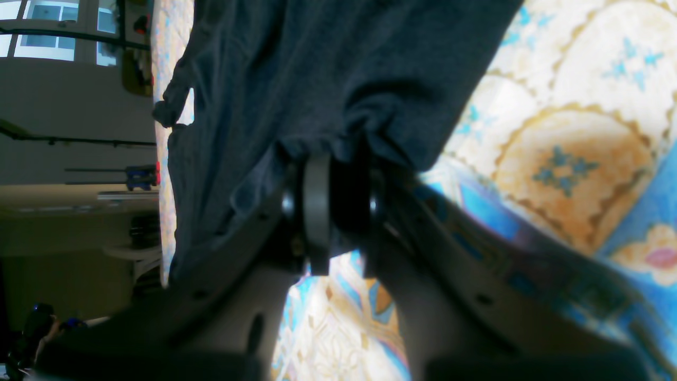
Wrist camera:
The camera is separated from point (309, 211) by 3 inches.
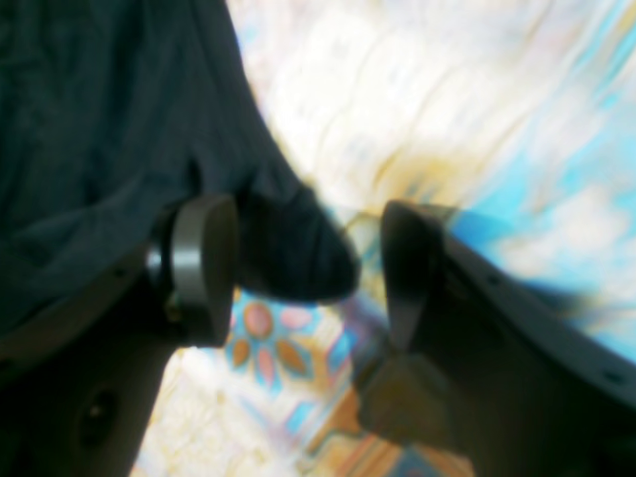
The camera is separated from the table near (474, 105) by 5 inches.
